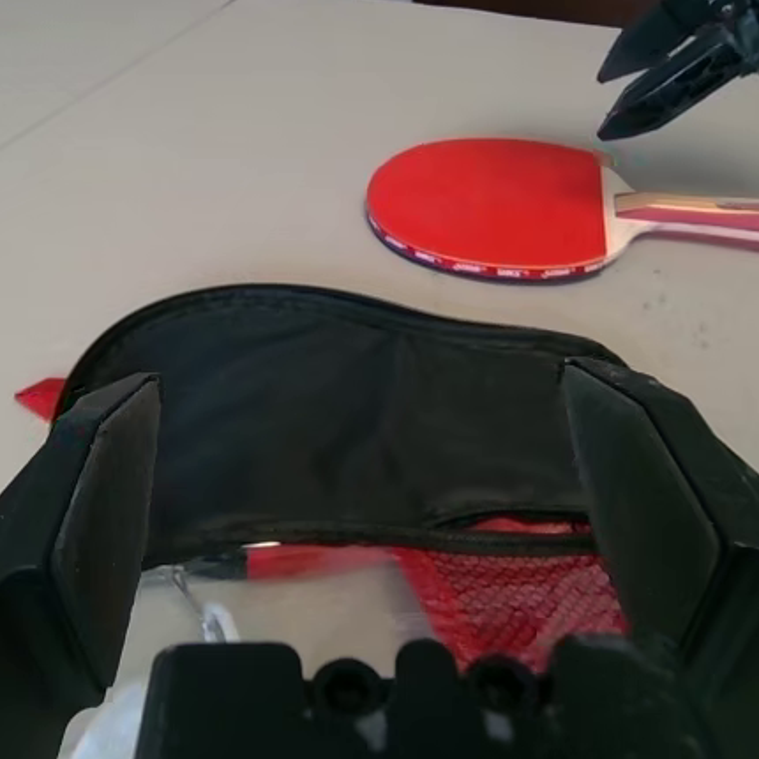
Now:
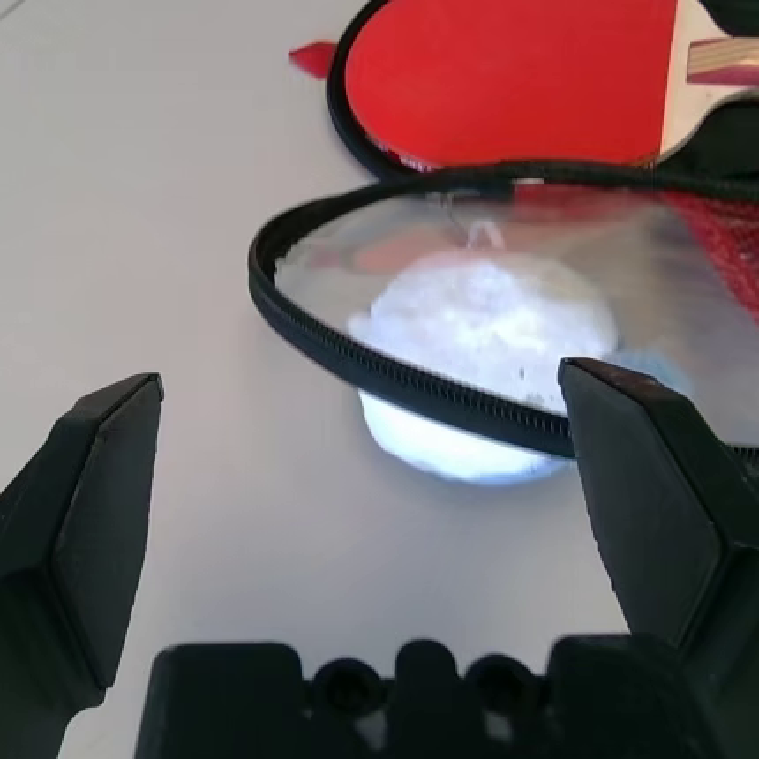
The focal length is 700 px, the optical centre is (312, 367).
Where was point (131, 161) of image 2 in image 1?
out of view
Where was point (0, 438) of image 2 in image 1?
out of view
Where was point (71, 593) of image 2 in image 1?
on the gripper
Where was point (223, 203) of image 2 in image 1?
out of view
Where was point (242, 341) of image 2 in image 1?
out of view
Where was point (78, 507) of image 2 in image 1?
on the gripper
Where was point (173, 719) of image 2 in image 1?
on the gripper
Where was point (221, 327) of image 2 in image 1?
out of view
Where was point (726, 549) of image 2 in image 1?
on the gripper
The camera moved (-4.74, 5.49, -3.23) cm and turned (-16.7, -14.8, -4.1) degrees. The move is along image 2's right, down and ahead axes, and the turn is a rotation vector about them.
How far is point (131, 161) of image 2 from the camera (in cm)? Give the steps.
Match in image 1: out of view, so can't triangulate
Depth: about 38.9 cm
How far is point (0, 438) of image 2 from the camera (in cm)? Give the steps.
Match in image 1: out of view, so can't triangulate
Depth: about 31.5 cm
